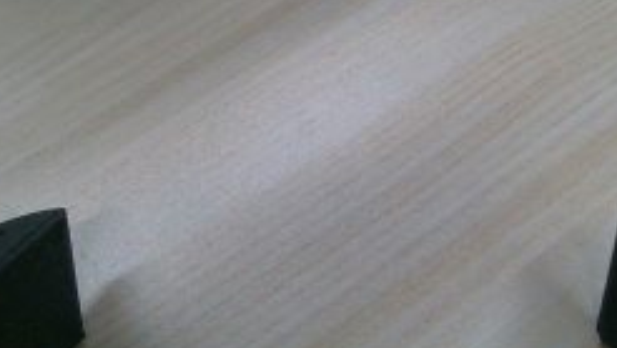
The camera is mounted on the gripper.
Report the depth value at the spot at (555, 31). Report lengths in m. Number only.
Answer:
0.174
Camera distance of the spot at (450, 93) (m)? Number only.
Answer:
0.160
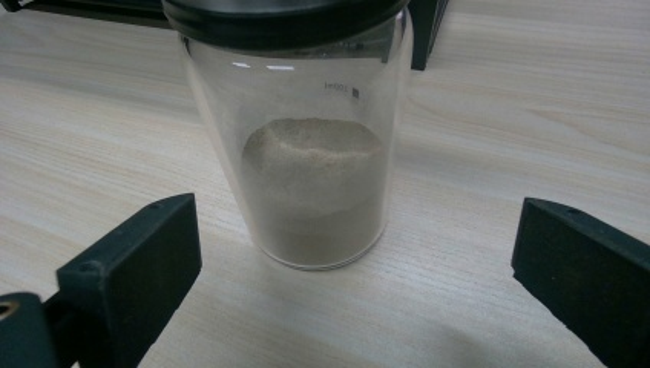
Report the depth value at the spot at (604, 152). Report lengths in m. Number only.
Answer:
0.169
Camera distance of the spot at (262, 115) (m)? Number only.
Answer:
0.078
